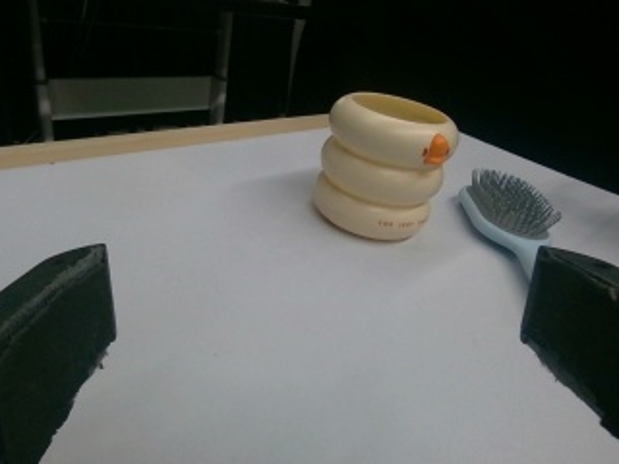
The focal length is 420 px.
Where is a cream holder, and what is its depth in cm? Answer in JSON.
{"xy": [389, 145], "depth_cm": 30.0}
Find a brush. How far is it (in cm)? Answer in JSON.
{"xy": [511, 215], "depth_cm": 37.4}
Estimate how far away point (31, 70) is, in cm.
137.8
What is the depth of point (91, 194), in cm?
33.5
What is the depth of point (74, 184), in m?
0.343
